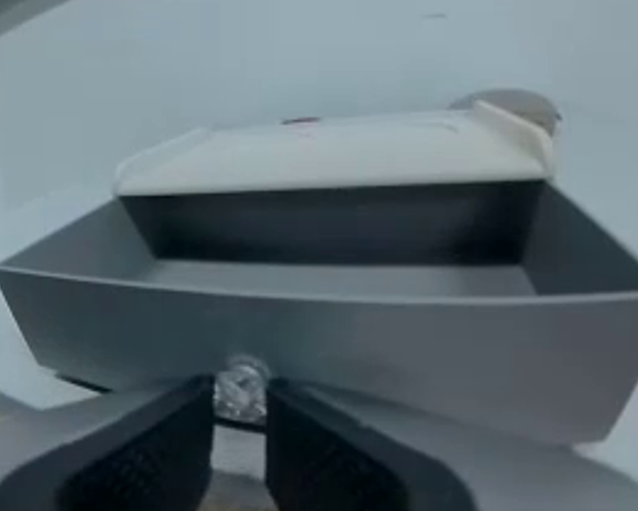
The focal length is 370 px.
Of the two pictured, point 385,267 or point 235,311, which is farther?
point 385,267

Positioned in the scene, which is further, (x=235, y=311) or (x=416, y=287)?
(x=416, y=287)

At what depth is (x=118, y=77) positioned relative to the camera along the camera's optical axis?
3.665ft

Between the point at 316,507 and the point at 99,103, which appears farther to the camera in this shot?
the point at 99,103

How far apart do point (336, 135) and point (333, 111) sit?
0.857 metres

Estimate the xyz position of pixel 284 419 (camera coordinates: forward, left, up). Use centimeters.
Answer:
(9.7, 0.8, -4.4)

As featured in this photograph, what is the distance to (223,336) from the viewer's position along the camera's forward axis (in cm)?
12.0

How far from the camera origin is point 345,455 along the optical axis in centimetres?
7.5

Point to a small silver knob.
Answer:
(240, 389)

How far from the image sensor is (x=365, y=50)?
0.933m

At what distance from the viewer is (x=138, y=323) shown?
0.406 ft

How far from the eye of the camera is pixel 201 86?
107.8cm

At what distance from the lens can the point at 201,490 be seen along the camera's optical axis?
97 mm

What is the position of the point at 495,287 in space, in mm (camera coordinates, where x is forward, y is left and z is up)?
(188, -90, -18)

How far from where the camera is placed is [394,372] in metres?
0.117

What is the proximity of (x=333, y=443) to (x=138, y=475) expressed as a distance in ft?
0.137

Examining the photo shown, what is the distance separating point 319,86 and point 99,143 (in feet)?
3.086

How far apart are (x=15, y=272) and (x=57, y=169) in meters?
1.725
